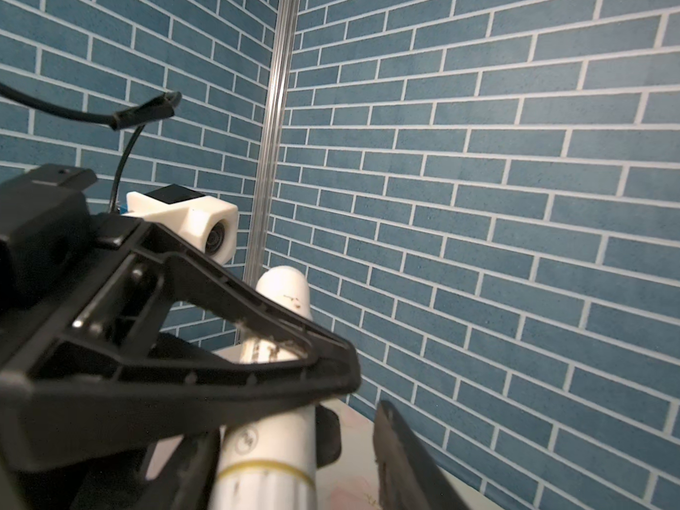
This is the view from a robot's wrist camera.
> Determine whether the white cylindrical glue stick is within 50 mm of the end-effector fingertips. Reply YES or NO.
YES.
